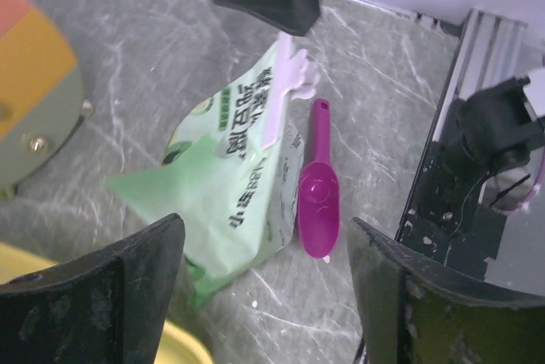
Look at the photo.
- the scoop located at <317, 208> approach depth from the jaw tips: 0.152 metres.
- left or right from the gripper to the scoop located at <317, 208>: Right.
